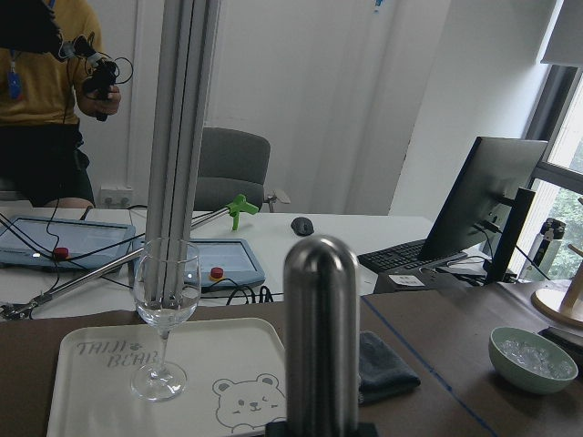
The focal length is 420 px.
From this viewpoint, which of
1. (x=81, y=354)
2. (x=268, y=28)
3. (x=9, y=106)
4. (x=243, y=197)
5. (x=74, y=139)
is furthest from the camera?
(x=268, y=28)

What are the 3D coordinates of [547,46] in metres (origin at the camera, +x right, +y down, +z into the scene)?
(1.457, -0.993, 2.400)

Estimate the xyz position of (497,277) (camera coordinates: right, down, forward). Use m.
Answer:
(0.552, 0.151, 1.136)

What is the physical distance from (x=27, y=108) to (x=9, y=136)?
0.361 ft

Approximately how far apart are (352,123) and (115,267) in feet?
6.440

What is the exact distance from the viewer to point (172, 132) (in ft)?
1.869

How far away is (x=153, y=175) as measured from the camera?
0.586m

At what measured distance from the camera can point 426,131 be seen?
7.520 feet

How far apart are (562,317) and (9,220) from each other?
1334mm

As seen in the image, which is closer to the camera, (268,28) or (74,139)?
(74,139)

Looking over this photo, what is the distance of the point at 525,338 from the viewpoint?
75.2 cm

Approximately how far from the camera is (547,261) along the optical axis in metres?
1.250

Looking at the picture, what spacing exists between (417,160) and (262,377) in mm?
1973

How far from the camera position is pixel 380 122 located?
242.5 centimetres

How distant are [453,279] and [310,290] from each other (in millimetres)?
1106

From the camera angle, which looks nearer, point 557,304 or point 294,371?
point 294,371

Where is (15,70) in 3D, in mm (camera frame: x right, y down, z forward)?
(-895, -487, 1362)

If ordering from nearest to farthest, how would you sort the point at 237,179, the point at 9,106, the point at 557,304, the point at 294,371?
the point at 294,371 < the point at 557,304 < the point at 9,106 < the point at 237,179

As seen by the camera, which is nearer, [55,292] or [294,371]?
[294,371]

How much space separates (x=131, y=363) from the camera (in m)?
0.577

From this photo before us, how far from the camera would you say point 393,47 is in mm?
2331

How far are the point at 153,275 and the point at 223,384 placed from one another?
198 mm

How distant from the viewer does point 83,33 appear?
1.345 meters
